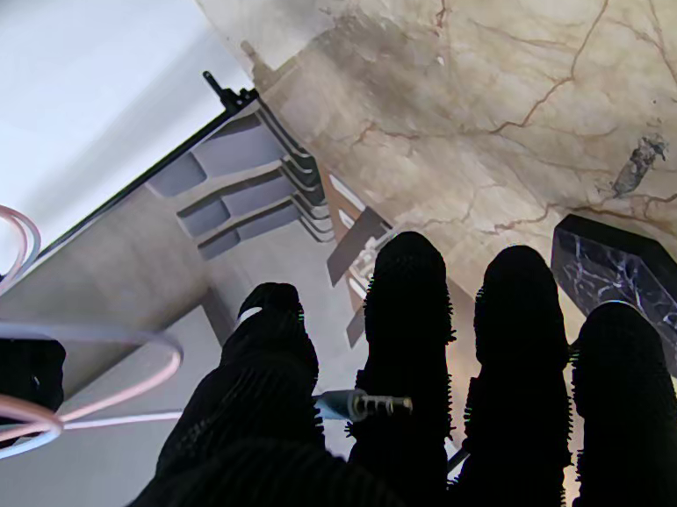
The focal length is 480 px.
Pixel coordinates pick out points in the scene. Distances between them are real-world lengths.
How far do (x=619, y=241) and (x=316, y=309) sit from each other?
21.22 inches

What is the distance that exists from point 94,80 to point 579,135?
152.2 centimetres

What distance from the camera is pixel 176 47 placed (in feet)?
4.794

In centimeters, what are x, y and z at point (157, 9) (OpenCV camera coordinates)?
(-48.0, -65.6, 138.1)

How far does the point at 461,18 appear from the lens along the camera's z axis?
20.4 cm

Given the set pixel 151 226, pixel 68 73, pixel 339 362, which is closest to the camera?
pixel 339 362

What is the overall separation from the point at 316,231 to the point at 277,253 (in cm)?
7.5

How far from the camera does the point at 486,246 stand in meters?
0.387

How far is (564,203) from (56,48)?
148.8 cm

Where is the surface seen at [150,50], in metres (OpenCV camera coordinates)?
(-0.520, -0.568, 1.438)

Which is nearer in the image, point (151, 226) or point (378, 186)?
point (378, 186)

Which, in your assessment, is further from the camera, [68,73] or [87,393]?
[68,73]

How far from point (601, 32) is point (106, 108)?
1573 mm

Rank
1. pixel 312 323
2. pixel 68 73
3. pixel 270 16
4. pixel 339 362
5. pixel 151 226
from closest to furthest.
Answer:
pixel 270 16
pixel 339 362
pixel 312 323
pixel 151 226
pixel 68 73

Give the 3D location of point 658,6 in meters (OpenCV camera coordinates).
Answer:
(0.085, -0.066, 0.122)

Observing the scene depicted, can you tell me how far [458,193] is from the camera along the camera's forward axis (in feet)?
1.153

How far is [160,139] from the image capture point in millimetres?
1602

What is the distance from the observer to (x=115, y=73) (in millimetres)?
1439

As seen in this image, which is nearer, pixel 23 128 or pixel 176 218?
pixel 176 218

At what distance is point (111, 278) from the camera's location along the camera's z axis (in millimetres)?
937

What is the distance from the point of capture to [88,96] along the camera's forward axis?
1.452 m

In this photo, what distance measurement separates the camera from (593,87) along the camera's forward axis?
0.531 ft

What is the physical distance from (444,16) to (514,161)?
8.0 cm
